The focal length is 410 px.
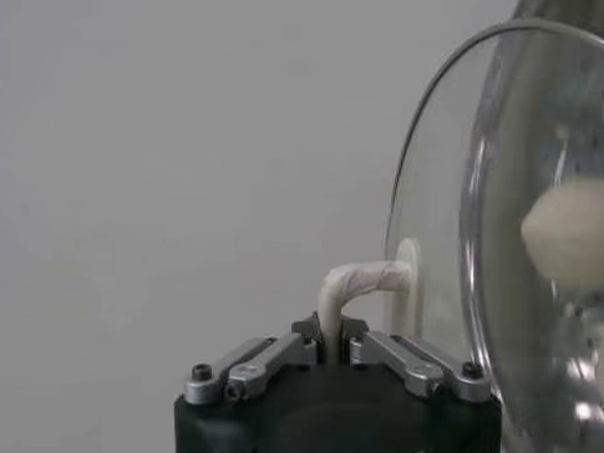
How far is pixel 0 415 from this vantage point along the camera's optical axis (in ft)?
1.539

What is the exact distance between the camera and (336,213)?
18.86 inches

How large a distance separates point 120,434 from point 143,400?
0.050m

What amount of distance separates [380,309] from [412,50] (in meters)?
0.307

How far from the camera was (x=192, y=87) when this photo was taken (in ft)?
1.534

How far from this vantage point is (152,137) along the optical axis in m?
0.466

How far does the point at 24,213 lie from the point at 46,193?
0.111 feet

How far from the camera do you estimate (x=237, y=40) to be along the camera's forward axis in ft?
1.541

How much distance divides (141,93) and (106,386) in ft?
1.115

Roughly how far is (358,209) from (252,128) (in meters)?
0.154

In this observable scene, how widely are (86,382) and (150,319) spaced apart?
105mm

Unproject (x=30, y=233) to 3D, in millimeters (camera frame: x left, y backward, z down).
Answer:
(307, -461, 8)

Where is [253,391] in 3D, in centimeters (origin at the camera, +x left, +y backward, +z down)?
(1.8, -15.5, 6.3)

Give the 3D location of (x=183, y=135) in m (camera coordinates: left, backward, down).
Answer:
(0.135, -0.468, -0.104)

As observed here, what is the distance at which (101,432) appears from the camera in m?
0.476

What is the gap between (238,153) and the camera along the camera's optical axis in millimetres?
472

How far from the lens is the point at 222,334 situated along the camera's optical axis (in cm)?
47.7

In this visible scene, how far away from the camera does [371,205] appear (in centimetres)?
48.1
